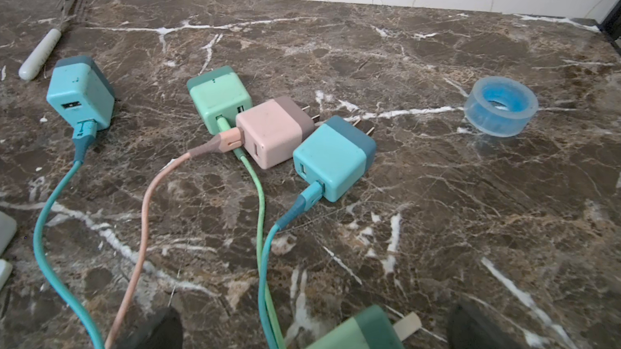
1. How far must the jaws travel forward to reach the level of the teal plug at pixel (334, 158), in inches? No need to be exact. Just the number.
4
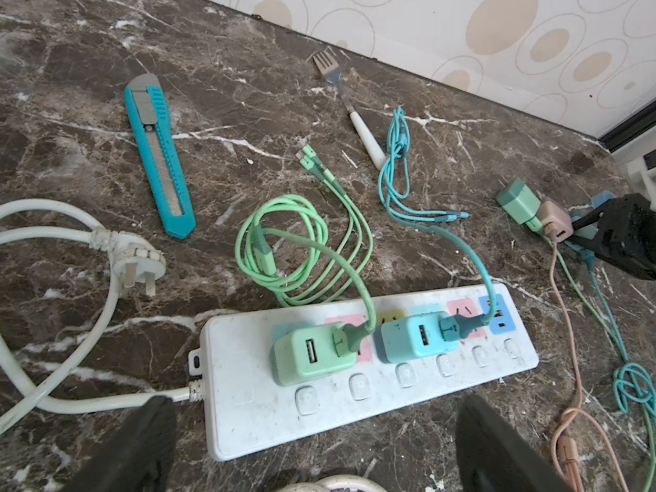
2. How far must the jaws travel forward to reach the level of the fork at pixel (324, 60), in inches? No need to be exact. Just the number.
17
